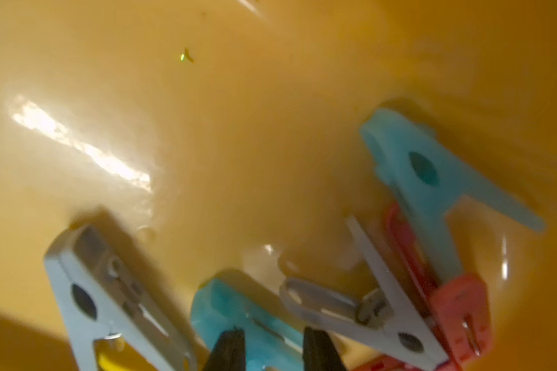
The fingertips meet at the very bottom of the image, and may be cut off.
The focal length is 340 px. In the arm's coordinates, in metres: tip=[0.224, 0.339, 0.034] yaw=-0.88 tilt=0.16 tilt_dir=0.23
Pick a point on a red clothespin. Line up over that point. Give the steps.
Red clothespin: pixel (455, 300)
Where the gripper would land: (273, 331)
Offset right in the picture ≈ 0.051 m
Offset up in the picture ≈ 0.013 m
Picture right, in the arm's axes = (cos(yaw), sin(yaw)) = (cos(-0.88), sin(-0.88)) = (0.637, -0.771)
Picture up, in the arm's axes = (-sin(yaw), cos(yaw)) = (0.771, 0.637)
Move = offset right × picture right + offset up × picture up = 0.051 × (0.637, -0.771) + 0.013 × (0.771, 0.637) = (0.043, -0.031) m
Target = tip + move = (0.224, 0.339) + (0.043, -0.031) = (0.267, 0.308) m
Distance to move = √(0.043² + (-0.031)²) = 0.053 m
Already lined up (within 0.02 m)? 0.053 ≥ 0.02, so no
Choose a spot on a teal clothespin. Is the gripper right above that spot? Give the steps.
Teal clothespin: pixel (222, 311)
Where the gripper would land: (273, 331)
Offset right in the picture ≈ -0.015 m
Offset up in the picture ≈ 0.009 m
Picture right, in the arm's axes = (cos(yaw), sin(yaw)) = (cos(-0.88), sin(-0.88)) = (0.637, -0.771)
Picture up, in the arm's axes = (-sin(yaw), cos(yaw)) = (0.771, 0.637)
Move = offset right × picture right + offset up × picture up = -0.015 × (0.637, -0.771) + 0.009 × (0.771, 0.637) = (-0.003, 0.017) m
Target = tip + move = (0.224, 0.339) + (-0.003, 0.017) = (0.221, 0.356) m
Distance to move = √((-0.003)² + 0.017²) = 0.017 m
Lined up (within 0.02 m)? 0.017 < 0.02, so yes
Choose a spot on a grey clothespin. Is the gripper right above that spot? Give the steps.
Grey clothespin: pixel (108, 307)
Where the gripper would land: (273, 331)
Offset right in the picture ≈ -0.044 m
Offset up in the picture ≈ 0.016 m
Picture right, in the arm's axes = (cos(yaw), sin(yaw)) = (cos(-0.88), sin(-0.88)) = (0.637, -0.771)
Picture up, in the arm's axes = (-sin(yaw), cos(yaw)) = (0.771, 0.637)
Move = offset right × picture right + offset up × picture up = -0.044 × (0.637, -0.771) + 0.016 × (0.771, 0.637) = (-0.016, 0.044) m
Target = tip + move = (0.224, 0.339) + (-0.016, 0.044) = (0.208, 0.383) m
Distance to move = √((-0.016)² + 0.044²) = 0.047 m
Lined up (within 0.02 m)? 0.047 ≥ 0.02, so no
